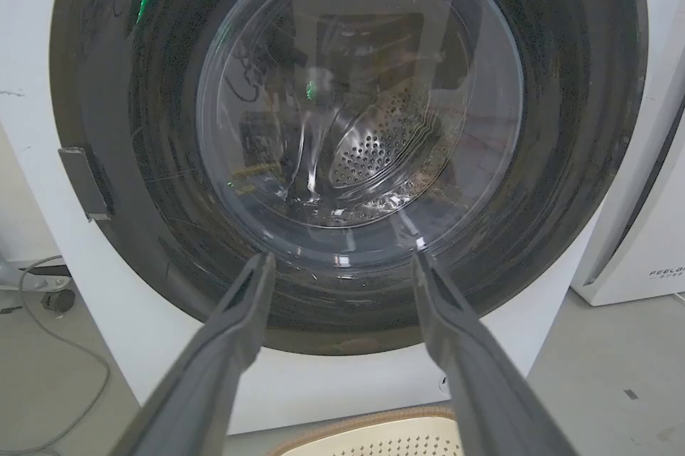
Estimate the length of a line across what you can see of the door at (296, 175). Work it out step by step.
True size: about 45.7 cm
Edge pixels: (94, 175), (614, 175)
Size in the image = 614 - 94 = 520 px
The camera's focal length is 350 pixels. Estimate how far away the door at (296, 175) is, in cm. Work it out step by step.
Depth = focal length * true size / size in the image = 350 * 45.7 / 520 = 30.8 cm
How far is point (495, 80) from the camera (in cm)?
33.1
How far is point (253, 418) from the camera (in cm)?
52.1
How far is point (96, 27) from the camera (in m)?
0.226
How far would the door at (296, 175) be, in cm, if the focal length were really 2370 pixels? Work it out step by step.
Depth = focal length * true size / size in the image = 2370 * 45.7 / 520 = 208.3 cm
